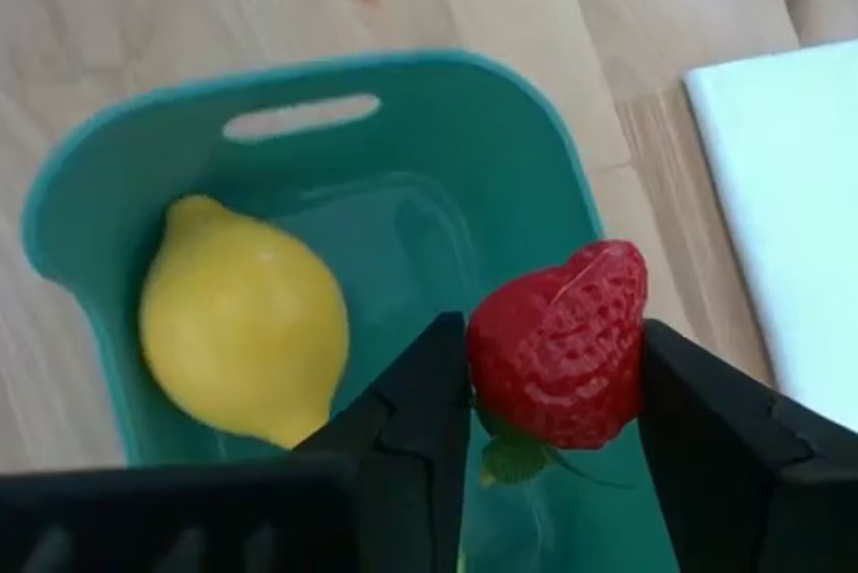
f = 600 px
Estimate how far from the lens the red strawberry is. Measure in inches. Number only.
3.7

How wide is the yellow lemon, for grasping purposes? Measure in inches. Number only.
1.7

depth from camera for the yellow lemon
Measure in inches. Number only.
4.8

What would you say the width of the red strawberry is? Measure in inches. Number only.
1.1

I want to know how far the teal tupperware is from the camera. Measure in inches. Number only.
6.9

